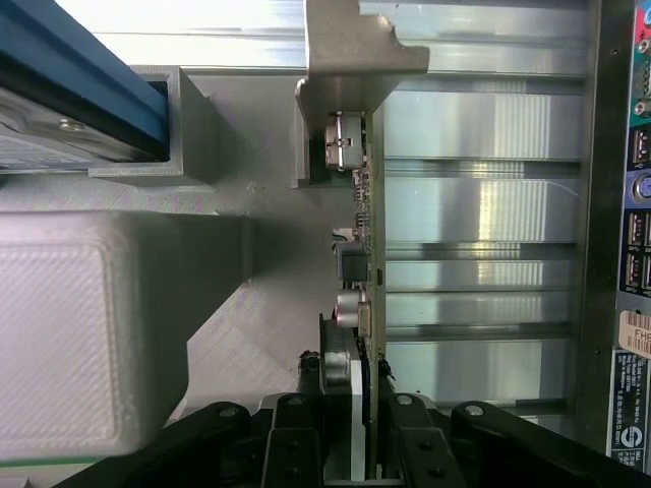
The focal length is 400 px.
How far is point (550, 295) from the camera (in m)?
0.196
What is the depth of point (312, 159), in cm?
15.2
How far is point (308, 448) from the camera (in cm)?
8.2
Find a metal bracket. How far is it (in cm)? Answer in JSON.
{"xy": [358, 61], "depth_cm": 6.1}
